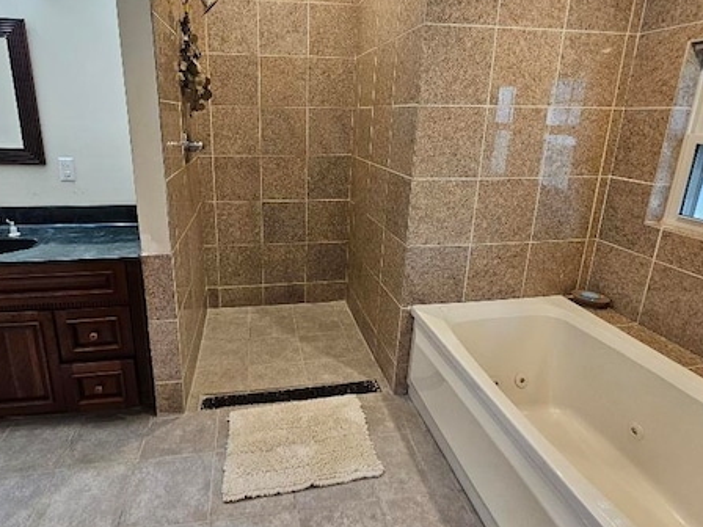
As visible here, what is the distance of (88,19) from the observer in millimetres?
1665

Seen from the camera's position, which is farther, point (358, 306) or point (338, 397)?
point (358, 306)

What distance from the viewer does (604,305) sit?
6.93ft

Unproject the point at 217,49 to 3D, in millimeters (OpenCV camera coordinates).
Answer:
(-827, -1315, 2234)

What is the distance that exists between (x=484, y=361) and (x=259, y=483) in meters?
1.14

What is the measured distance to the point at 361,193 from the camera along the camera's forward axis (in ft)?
8.31

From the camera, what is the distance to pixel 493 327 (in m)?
2.01

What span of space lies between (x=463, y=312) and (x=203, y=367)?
1.43 m

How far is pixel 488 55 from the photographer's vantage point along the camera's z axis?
5.48ft

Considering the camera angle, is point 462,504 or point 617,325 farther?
point 617,325

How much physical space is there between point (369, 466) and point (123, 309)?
1.22 metres

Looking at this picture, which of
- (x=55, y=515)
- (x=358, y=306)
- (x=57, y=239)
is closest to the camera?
(x=55, y=515)

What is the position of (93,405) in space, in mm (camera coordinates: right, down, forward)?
(-1185, 639, 1744)

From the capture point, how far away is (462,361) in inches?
63.6

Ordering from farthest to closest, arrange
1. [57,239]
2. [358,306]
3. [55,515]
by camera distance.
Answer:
1. [358,306]
2. [57,239]
3. [55,515]

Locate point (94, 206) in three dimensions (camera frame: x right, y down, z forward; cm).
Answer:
(-138, -31, 196)

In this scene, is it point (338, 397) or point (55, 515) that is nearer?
point (55, 515)

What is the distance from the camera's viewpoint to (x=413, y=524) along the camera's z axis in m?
1.54

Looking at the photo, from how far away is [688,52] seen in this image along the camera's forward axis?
169 cm

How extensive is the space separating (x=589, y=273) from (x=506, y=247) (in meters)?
0.52

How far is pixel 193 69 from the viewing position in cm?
186

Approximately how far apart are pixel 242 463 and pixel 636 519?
4.72 feet

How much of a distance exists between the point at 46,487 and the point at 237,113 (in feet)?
6.80
